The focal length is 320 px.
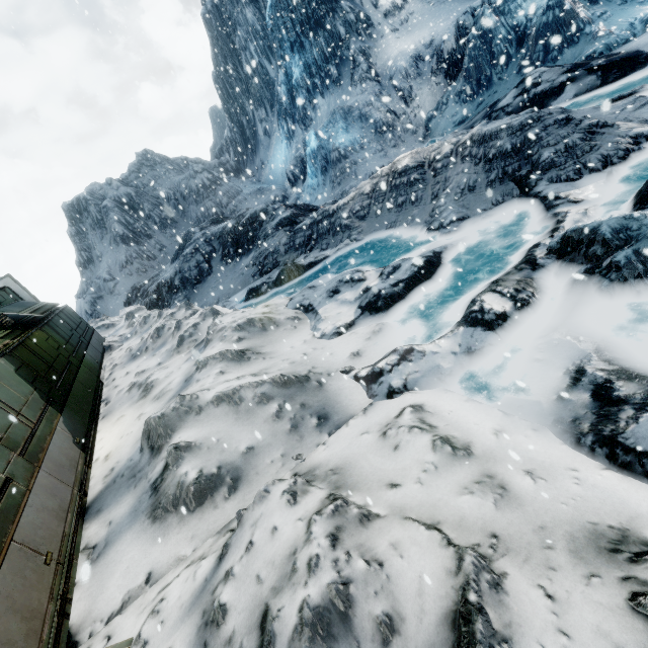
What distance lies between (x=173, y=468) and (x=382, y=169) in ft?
44.5

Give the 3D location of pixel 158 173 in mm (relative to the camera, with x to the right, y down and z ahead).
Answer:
(-18282, -16605, 35781)

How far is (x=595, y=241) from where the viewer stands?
218 inches

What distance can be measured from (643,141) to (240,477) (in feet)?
37.5

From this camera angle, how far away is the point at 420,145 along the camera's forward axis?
21.2m

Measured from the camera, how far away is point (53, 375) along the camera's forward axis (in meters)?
9.18

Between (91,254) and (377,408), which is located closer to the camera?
(377,408)

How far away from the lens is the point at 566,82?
13344mm

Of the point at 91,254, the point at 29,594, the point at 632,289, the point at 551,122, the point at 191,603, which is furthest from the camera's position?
the point at 91,254

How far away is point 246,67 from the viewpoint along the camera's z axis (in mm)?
37562

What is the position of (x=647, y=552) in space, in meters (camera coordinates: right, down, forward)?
(2.27, 1.60, 2.28)

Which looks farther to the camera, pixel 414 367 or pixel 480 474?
pixel 414 367

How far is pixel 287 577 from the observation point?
2.89 meters

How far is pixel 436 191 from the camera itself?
11.1 metres

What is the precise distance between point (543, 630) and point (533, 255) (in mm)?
6059

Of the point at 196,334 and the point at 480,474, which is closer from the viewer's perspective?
the point at 480,474

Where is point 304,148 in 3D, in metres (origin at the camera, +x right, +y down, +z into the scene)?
(-1.54, -13.67, 25.22)

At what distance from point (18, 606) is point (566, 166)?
506 inches

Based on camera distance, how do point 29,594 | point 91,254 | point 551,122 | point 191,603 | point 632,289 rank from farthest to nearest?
point 91,254, point 551,122, point 632,289, point 29,594, point 191,603

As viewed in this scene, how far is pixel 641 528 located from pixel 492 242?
6.80 meters

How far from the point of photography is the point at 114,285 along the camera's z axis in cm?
3027

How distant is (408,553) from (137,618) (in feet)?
11.2

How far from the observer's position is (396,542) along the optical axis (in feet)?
9.59
